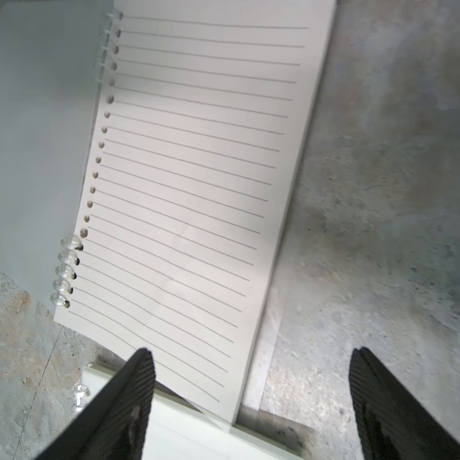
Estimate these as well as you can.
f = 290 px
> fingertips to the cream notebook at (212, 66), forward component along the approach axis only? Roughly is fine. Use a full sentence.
Measured along the approach axis, the fingertips are short of the cream notebook at (212, 66) by 5 in.
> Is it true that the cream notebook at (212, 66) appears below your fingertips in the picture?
No.
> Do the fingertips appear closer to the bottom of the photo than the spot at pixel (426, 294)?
Yes.
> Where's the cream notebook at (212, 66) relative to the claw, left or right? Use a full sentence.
With respect to the fingers, the cream notebook at (212, 66) is located on the left.
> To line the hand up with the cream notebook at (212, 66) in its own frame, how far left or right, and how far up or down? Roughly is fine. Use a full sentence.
Aligning the claw with the cream notebook at (212, 66) in the gripper's frame takes 1 in to the left and 3 in up.
